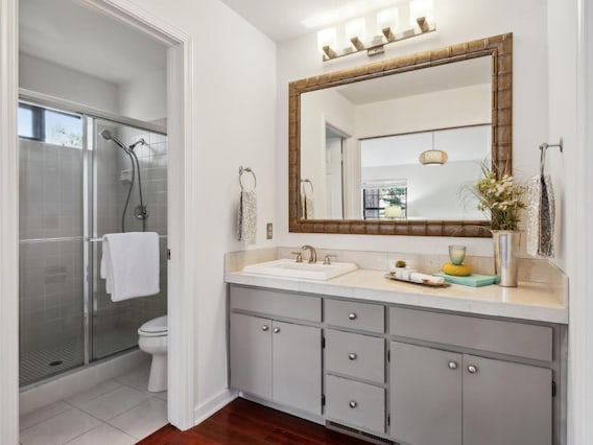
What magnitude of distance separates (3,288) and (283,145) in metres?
1.92

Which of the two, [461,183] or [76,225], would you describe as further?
[76,225]

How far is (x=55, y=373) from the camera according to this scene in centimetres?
241

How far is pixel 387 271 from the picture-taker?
2.25 m

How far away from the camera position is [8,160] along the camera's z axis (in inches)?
50.8

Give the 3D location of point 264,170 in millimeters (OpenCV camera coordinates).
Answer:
(-241, -396, 2623)

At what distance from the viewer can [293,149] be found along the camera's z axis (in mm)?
2642

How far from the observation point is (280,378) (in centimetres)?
205

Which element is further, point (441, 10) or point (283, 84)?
point (283, 84)

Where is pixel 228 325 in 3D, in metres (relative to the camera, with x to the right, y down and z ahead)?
(-0.45, 0.68, 2.27)

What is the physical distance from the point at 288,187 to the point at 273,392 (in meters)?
1.44

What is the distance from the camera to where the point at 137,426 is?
1990 mm

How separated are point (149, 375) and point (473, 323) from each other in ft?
7.57

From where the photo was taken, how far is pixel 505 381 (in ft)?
4.69

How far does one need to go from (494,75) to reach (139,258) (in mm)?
2740

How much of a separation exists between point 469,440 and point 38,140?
138 inches

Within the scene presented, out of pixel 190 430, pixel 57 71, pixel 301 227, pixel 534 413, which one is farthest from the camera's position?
pixel 57 71

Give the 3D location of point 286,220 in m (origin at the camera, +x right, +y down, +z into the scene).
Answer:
(-0.08, -0.01, 2.69)

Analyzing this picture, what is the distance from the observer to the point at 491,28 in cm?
194

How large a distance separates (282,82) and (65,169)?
193cm

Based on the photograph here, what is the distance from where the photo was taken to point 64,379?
7.73 ft

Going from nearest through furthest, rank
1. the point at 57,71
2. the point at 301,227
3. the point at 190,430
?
the point at 190,430 → the point at 301,227 → the point at 57,71

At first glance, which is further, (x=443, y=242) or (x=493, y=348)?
(x=443, y=242)
